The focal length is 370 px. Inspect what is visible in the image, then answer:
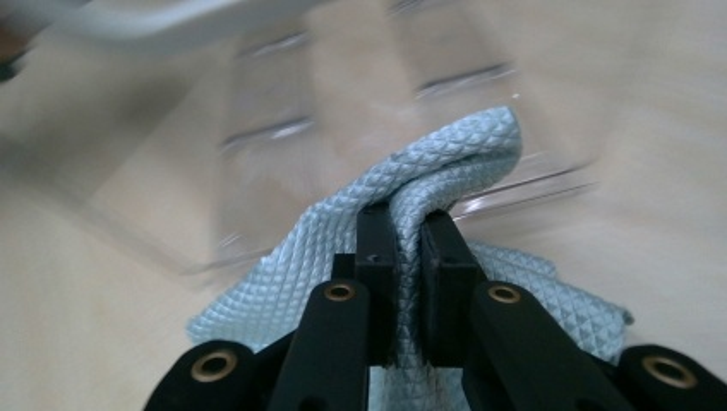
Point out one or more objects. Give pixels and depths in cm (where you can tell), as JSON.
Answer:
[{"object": "blurred clear wall", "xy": [258, 110]}, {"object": "cloth", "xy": [463, 161], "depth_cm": 9.6}]

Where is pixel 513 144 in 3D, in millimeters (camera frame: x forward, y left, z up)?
(93, -37, 15)

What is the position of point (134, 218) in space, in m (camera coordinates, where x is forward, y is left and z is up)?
(0.180, 0.111, -0.006)

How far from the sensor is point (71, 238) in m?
0.18

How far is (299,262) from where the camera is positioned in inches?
3.95

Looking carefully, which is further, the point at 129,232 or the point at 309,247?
the point at 129,232

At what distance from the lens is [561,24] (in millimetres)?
186

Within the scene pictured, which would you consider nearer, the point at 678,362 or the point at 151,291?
the point at 678,362

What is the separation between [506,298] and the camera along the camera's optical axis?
0.224ft

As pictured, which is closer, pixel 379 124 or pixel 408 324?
pixel 408 324

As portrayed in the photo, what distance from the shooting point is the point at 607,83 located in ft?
0.52

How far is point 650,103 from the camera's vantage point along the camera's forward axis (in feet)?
0.48

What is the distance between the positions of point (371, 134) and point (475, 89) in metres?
0.05

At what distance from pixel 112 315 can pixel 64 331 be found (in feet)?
0.07

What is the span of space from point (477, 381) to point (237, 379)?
0.04 metres

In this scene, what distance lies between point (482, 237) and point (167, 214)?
0.14 meters

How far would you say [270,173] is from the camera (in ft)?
0.58

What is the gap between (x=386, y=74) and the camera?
19.7 centimetres
